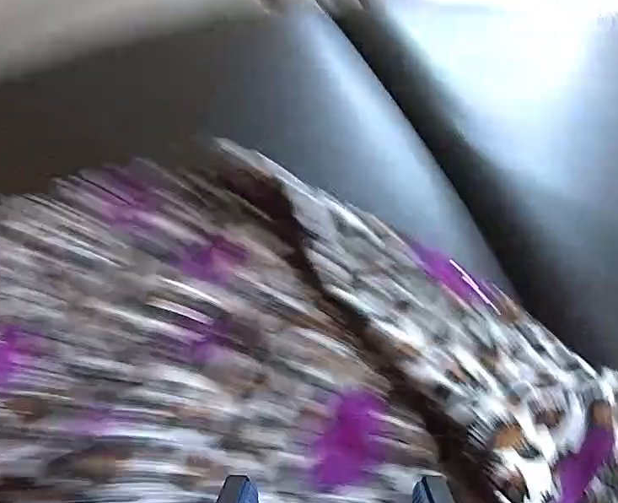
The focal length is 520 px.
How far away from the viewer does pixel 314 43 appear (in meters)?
0.34

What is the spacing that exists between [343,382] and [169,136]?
0.579 ft

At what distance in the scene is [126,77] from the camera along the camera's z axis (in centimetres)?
32.5

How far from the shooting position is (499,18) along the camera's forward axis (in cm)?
39.6

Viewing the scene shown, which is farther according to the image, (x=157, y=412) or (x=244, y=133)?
(x=244, y=133)

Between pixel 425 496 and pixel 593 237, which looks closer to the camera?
pixel 425 496

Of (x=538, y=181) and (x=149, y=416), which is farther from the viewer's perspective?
(x=538, y=181)

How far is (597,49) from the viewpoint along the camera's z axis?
382mm

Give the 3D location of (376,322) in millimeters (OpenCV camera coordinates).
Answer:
(25, 26, 188)

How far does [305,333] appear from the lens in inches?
7.52

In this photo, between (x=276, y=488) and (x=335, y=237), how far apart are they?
0.11 metres

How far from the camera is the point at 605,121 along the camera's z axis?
1.008ft

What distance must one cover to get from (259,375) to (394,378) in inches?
1.89

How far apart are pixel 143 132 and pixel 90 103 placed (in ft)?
0.20

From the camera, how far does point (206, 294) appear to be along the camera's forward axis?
0.20 meters

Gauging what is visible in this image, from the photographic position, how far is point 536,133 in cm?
29.2

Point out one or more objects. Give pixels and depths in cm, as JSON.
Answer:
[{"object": "garment", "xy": [177, 353], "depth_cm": 18.7}]

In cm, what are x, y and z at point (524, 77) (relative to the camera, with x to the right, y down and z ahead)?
(15.0, -13.0, 33.5)
